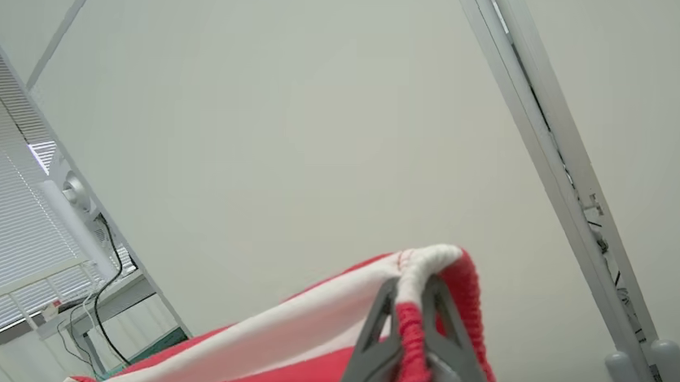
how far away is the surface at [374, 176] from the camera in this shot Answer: 677 mm
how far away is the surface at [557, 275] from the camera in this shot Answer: 561 mm
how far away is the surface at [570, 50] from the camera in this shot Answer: 481 mm
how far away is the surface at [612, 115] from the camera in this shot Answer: 473 mm
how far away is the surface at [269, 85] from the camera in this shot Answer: 734 mm
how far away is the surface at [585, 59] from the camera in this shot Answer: 475 mm
